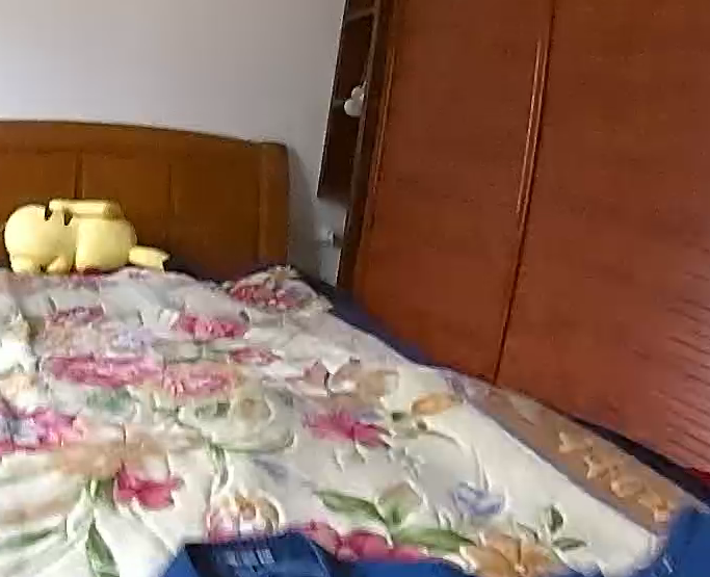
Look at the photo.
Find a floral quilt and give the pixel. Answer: x=115, y=425
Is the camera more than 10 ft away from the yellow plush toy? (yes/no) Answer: No.
